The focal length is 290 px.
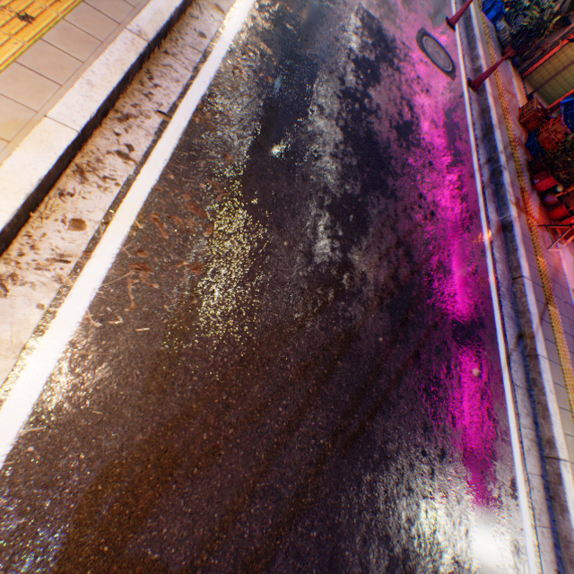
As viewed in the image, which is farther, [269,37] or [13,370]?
[269,37]

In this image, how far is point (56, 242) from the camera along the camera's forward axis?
210 cm

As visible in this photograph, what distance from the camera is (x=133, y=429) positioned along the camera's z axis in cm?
197

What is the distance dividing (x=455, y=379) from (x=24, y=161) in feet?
15.5

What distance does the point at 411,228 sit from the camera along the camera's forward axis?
13.9ft

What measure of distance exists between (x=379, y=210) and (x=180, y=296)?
2.97 meters

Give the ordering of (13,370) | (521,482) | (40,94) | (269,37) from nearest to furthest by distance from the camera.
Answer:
1. (13,370)
2. (40,94)
3. (521,482)
4. (269,37)

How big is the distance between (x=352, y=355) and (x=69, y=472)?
95.3 inches

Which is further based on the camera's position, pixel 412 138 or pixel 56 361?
pixel 412 138

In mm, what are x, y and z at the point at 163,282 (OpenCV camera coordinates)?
(-1021, -33, 2375)

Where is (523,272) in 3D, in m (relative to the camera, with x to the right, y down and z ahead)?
(4.12, -0.26, 5.00)

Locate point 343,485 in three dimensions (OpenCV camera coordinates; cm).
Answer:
(50, 174, 252)

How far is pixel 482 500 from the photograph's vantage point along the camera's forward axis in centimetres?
320

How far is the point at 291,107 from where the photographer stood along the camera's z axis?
3.88 m

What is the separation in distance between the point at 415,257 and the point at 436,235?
78 centimetres

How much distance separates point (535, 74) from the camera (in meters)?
9.53

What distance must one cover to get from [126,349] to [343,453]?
2062 millimetres

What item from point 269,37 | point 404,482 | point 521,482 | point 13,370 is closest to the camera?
point 13,370

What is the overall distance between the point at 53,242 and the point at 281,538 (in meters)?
2.78

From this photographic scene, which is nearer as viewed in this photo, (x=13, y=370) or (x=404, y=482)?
(x=13, y=370)

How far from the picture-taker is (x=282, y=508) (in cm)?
224

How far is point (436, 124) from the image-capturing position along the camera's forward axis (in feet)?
19.1

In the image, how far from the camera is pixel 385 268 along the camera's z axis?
3.70 meters
